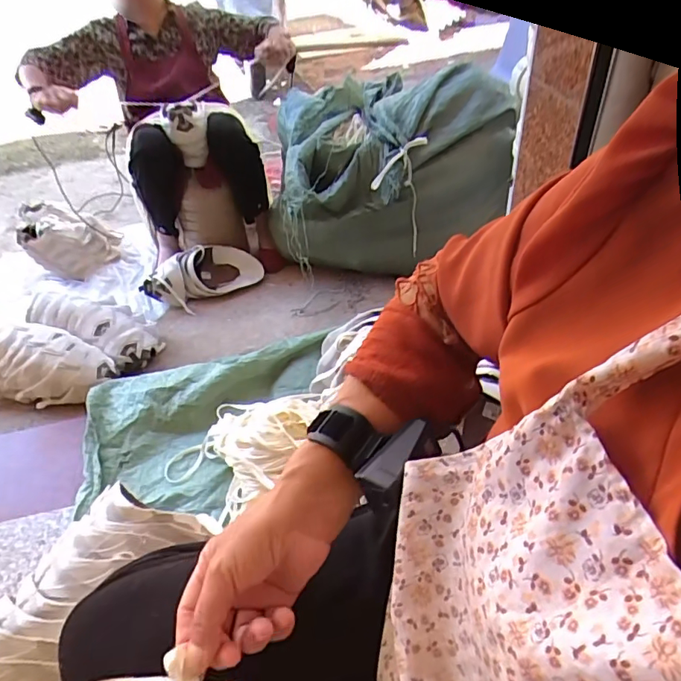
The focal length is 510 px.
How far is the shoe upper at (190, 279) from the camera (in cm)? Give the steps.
Edges: (150, 297), (249, 253)
Actual size ≈ 34.6 cm
Size in the image = √((249 − 150)² + (297 − 253)²) = 108 px
Distance from the camera = focal length × actual size / size in the image = 510 × 34.6 / 108 = 163.4 cm
